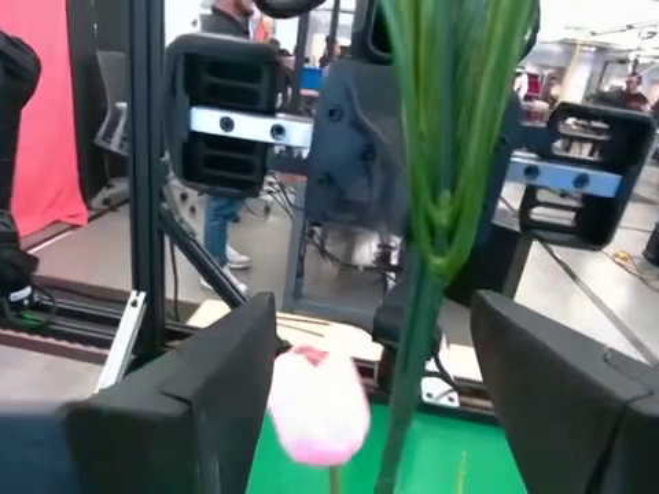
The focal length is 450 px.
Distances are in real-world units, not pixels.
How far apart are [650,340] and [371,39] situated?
310.6 centimetres

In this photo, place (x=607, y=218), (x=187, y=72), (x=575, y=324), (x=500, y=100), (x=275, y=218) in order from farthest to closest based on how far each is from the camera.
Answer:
(x=275, y=218)
(x=575, y=324)
(x=607, y=218)
(x=187, y=72)
(x=500, y=100)

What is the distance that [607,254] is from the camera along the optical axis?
3.91 metres

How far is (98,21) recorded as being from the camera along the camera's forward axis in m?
3.14

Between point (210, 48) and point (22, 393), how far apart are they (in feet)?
1.89

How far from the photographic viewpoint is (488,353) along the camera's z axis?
0.317 feet

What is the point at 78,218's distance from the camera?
10.533 ft

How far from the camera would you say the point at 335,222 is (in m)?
0.16

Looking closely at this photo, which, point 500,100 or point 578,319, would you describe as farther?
point 578,319

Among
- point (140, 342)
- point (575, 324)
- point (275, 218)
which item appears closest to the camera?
point (140, 342)

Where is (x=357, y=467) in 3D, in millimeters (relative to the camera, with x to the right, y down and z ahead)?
(32, 253, 510)

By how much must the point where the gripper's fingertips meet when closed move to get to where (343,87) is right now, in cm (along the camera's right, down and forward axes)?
(-0.5, -7.1, 3.8)

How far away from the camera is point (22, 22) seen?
98.60 inches

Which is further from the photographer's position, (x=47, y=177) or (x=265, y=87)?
(x=47, y=177)

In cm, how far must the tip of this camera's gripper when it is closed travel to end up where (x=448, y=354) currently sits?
65.9

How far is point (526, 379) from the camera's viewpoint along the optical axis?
3.20 inches

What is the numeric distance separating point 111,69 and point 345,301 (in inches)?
101.12

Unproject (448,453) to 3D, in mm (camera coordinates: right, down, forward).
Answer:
(147, 255, 547)

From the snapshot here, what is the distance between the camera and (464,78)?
84 millimetres

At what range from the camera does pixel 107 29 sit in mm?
3263

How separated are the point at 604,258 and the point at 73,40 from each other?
14.579 feet

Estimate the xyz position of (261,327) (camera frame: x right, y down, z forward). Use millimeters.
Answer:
(-14, 16, 89)

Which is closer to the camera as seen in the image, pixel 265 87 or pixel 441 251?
pixel 441 251

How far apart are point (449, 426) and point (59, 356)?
0.55 meters

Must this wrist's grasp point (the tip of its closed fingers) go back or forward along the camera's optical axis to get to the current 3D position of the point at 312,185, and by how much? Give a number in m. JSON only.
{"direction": "forward", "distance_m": 0.051}

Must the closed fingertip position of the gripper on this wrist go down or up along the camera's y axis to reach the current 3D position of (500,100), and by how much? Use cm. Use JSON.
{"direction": "up", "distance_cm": 4.5}
